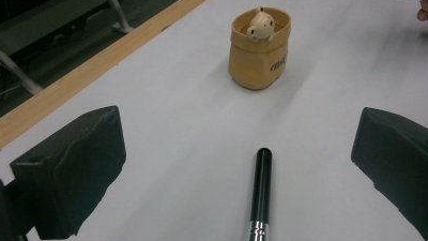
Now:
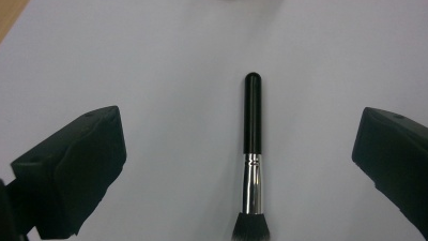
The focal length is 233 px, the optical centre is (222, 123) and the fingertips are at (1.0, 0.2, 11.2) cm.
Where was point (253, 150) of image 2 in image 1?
[260, 218]
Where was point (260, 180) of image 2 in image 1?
out of view
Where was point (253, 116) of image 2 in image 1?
[262, 185]
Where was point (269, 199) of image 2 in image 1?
out of view
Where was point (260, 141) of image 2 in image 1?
[268, 211]
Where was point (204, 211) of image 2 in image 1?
out of view
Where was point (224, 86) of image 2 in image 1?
[237, 158]
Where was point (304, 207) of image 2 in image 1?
out of view
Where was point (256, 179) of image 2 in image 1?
out of view
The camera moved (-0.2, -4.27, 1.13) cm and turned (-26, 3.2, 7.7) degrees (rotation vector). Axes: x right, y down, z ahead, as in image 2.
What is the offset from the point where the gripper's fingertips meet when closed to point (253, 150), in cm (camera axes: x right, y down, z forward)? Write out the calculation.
Match in image 1: (260, 218)
Lens distortion: small
With the camera's turn undone = (260, 218) rotated by (26, -3.2, -7.7) degrees = (249, 103)
Disparity in y = 103 - 150 = -47 px
Pixels from centre = 103 - 123 = -20 px
Depth = (focal length × move down - pixels from centre × move ahead) / disparity = (233 × (-4.27) - (-20) × 1.13) / (-47) = (-994.91 - (-22.6)) / (-47) = -972.31 / (-47) = 20.7 cm
Right of the camera = (x - centre x) × depth / focal length = (253 - 222) × 20.7 / 233 = 2.8 cm
Down from the camera = (y - centre y) × depth / focal length = (150 - 123) × 20.7 / 233 = 2.4 cm
Offset = (right, down, depth) - fingertips = (2.8, 2.4, 20.7) - (1.0, 0.2, 11.2) = (1.8, 2.2, 9.5) cm
Between the fingers? no
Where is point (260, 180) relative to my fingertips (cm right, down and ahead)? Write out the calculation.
Match in image 1: out of view, so can't triangulate
Depth by eye ≈ 20.5 cm
Right of the camera = (x - centre x) × depth / focal length = (260 - 222) × 20.5 / 233 = 3.3 cm
Down from the camera = (y - centre y) × depth / focal length = (180 - 123) × 20.5 / 233 = 5.0 cm
Offset = (right, down, depth) - fingertips = (3.3, 5.0, 20.5) - (1.0, 0.2, 11.2) = (2.3, 4.8, 9.3) cm
Between the fingers? no
